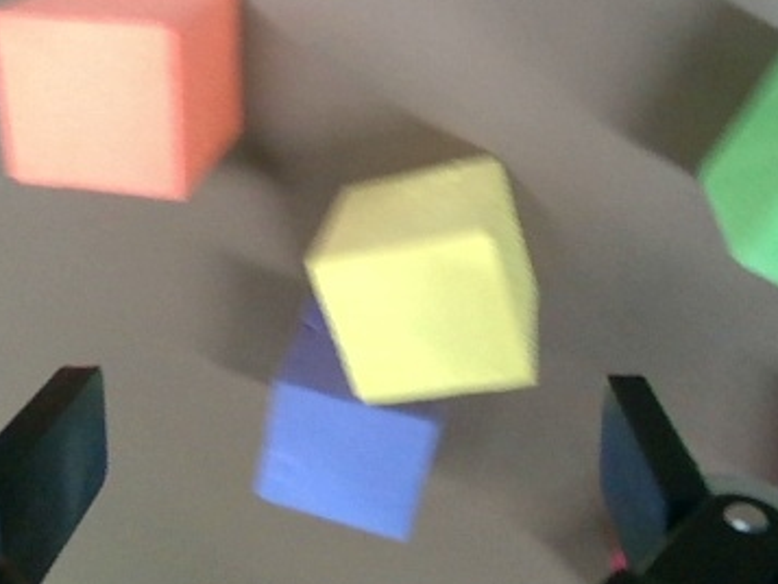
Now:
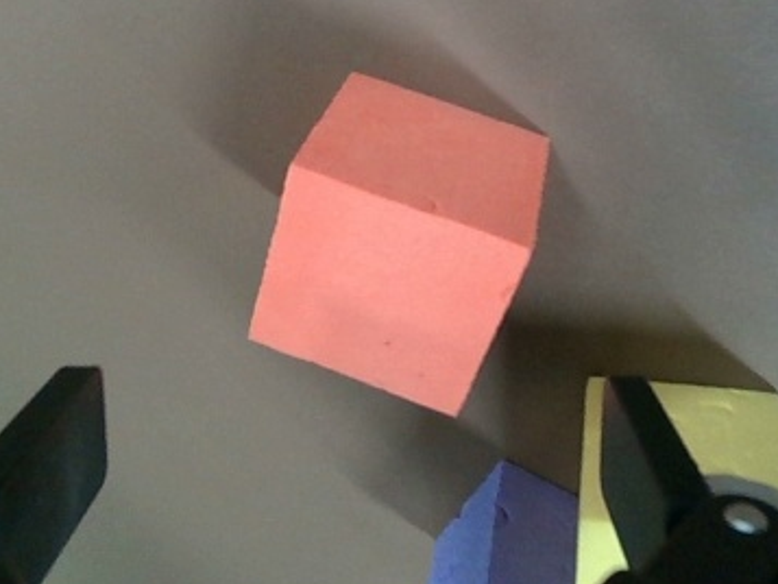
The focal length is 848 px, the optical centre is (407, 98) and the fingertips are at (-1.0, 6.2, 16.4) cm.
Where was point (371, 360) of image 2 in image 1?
[103, 167]
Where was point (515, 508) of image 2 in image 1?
[315, 318]
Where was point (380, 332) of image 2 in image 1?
[96, 137]
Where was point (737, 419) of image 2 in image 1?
[465, 188]
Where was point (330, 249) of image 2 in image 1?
[38, 79]
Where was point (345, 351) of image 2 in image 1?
[80, 165]
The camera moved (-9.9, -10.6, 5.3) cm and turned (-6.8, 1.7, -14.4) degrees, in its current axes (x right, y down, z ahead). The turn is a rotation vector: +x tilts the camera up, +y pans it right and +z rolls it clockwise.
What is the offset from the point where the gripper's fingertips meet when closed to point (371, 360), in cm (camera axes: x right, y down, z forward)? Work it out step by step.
In image 1: (103, 167)
Lens distortion: small
Corrected for the turn = (103, 167) rotated by (6.8, -1.7, 14.4) degrees = (79, -15)
Shift in y = -15 - 360 = -375 px
Pixels from centre = -15 - 98 = -113 px
Depth = (focal length * move down - pixels from centre * move ahead) / shift = (848 * (-10.6) - (-113) * 5.3) / (-375) = (-8988.8 - (-598.9)) / (-375) = -8389.9 / (-375) = 22.4 cm
Right of the camera = (x - centre x) * depth / focal length = (371 - 407) * 22.4 / 848 = -1.0 cm
Down from the camera = (y - centre y) * depth / focal length = (360 - 98) * 22.4 / 848 = 6.9 cm
From the fingertips = (right, down, depth) - fingertips = (-1.0, 6.9, 22.4) - (-1.0, 6.2, 16.4) = (0.0, 0.7, 6.0) cm
Would the fingertips close on that exact spot? no
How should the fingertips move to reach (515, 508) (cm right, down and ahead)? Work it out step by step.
In image 1: (315, 318)
Lens distortion: small
Corrected for the turn = (315, 318) rotated by (6.8, -1.7, 14.4) degrees = (253, 183)
Shift in y = 183 - 508 = -325 px
Pixels from centre = 183 - 98 = 85 px
Depth = (focal length * move down - pixels from centre * move ahead) / shift = (848 * (-10.6) - 85 * 5.3) / (-325) = (-8988.8 - 450.5) / (-325) = -9439.3 / (-325) = 29.0 cm
Right of the camera ~ 3.7 cm
Down from the camera ~ 14.2 cm
From the fingertips = (right, down, depth) - fingertips = (3.7, 14.2, 29.0) - (-1.0, 6.2, 16.4) = (4.7, 8.0, 12.6) cm
Would the fingertips close on that exact spot? no
